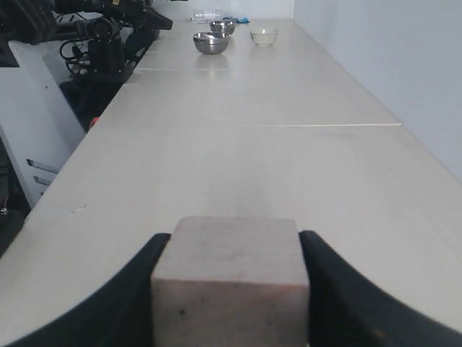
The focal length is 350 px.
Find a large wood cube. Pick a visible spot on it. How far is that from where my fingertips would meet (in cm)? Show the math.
Where the fingertips would meet: at (234, 259), depth ≈ 12.0 cm
Large wood cube: at (229, 278), depth ≈ 8.7 cm
Forward = object depth − fingertip depth = 8.7 − 12.0 = -3.3 cm
Right of the fingertips ≈ -0.2 cm
Down from the fingertips ≈ -0.5 cm
Straight-line distance = √(forward² + right² + down²) = √((-3.3)² + (-0.2)² + (-0.5)²) = 3.3 cm
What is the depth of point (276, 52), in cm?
138.0
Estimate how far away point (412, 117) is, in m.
0.770
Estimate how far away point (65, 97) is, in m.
1.359
